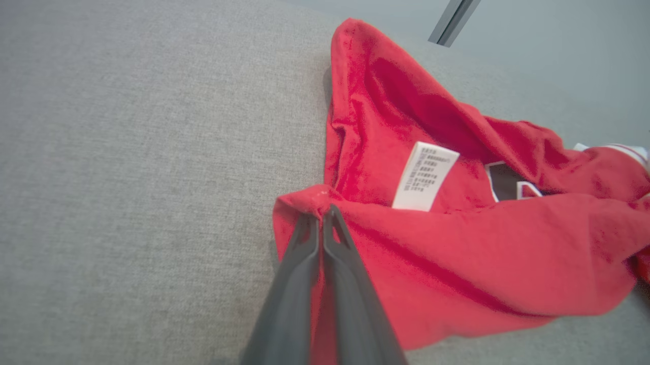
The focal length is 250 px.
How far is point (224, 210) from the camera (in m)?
0.129
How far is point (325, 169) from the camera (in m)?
0.155
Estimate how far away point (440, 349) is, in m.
0.126
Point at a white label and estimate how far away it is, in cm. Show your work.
Location: (432, 158)
Opposite edges: (411, 209), (438, 146)
Apparent size = √((438 - 411)² + (209 - 146)²) = 69 px
Actual size ≈ 3.4 cm
Distance = focal length · actual size / apparent size = 250 · 3.4 / 69 = 12.3 cm
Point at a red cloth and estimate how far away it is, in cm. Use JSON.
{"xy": [484, 266], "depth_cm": 12.8}
